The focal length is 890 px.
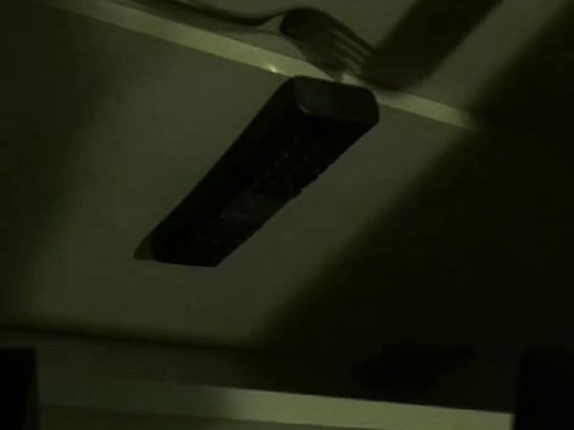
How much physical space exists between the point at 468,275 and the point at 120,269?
11.54 inches

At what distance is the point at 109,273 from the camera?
65.9cm

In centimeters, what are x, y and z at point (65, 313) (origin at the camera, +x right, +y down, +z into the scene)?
(-18.1, 8.1, 71.3)

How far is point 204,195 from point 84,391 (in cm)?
24.9

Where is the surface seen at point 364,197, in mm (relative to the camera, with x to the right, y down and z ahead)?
(50, -11, 617)

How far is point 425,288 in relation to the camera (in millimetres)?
781

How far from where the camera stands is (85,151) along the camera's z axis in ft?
1.656

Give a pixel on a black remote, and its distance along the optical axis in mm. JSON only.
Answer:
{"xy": [260, 171], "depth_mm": 505}

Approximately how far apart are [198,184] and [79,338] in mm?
275

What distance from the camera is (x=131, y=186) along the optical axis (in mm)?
550

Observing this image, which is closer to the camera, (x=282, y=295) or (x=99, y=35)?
(x=99, y=35)

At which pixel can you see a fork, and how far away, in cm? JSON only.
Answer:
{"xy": [206, 7], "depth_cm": 42.8}

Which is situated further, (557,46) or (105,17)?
(557,46)

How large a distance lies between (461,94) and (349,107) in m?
0.089

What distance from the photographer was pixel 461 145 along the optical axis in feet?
1.884

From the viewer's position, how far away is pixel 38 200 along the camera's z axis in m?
0.543

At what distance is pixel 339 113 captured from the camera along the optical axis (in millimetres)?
476

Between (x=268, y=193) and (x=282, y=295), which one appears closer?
(x=268, y=193)

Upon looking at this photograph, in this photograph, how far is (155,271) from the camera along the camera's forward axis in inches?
26.26
